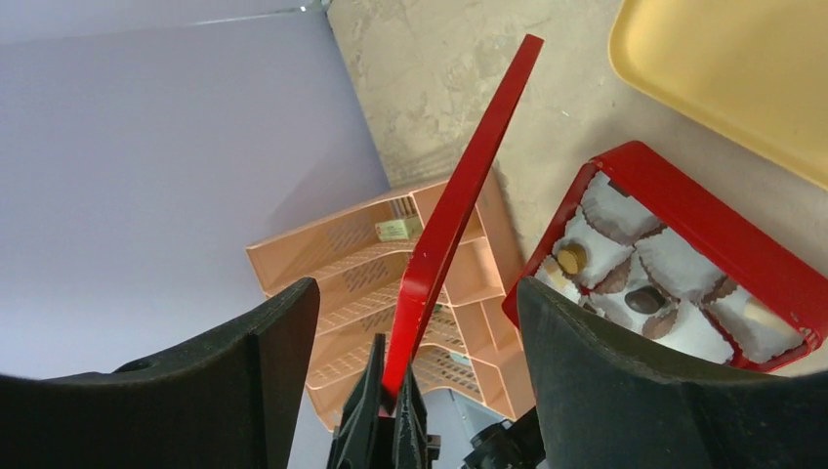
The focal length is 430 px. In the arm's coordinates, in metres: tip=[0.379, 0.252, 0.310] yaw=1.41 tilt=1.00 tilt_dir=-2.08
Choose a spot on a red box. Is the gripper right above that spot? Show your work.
Red box: at (760, 264)
Spot straight below the gripper: (439, 274)
Error right in the image ≈ 0.038 m
Error up in the image ≈ -0.083 m (measured parallel to the ground, though from here the point appears above the landing spot)
Image right, in the arm's axes = (cos(yaw), sin(yaw)) = (cos(1.41), sin(1.41)) = (0.160, 0.987)
Image up, in the arm's axes = (-sin(yaw), cos(yaw)) = (-0.987, 0.160)
Move = error right * image right + error up * image up = 0.038 * (0.160, 0.987) + (-0.083) * (-0.987, 0.160) = (0.088, 0.024) m
Goal = tip + move = (0.379, 0.252) + (0.088, 0.024) = (0.467, 0.276) m
Distance to move = sqrt(0.088^2 + 0.024^2) = 0.091 m
Lined up (within 0.02 m)? 0.091 >= 0.02, so no
